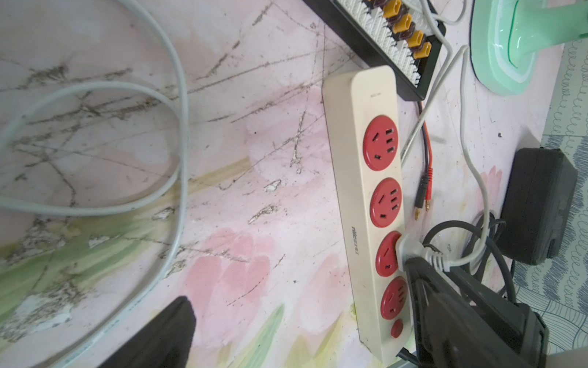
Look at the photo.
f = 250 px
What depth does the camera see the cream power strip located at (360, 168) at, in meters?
0.169 metres
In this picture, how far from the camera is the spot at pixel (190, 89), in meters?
0.128 metres
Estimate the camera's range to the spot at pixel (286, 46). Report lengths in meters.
0.150 metres
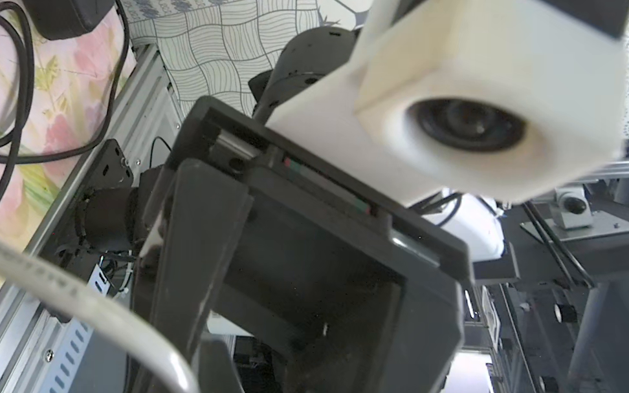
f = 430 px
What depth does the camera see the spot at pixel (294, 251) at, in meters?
0.145 metres
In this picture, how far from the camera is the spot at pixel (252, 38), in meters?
0.638 metres
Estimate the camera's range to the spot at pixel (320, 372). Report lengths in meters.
0.155 metres
